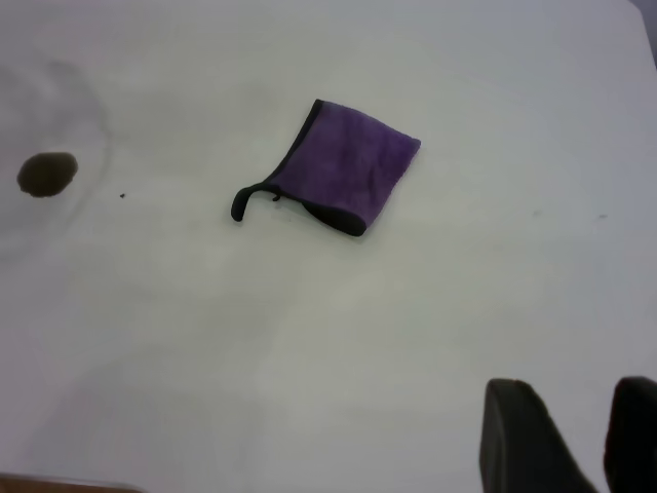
> I'd like the distance from the camera to pixel (339, 131).
A: 23 inches
B: 11 inches
A
> I'd like the distance from the camera to pixel (559, 354).
A: 20 inches
B: 32 inches
C: 52 inches
D: 86 inches
A
> I'd like the distance from the camera to the purple rag seen at (349, 174).
A: 23 inches
B: 5 inches
C: 11 inches
D: 46 inches
A
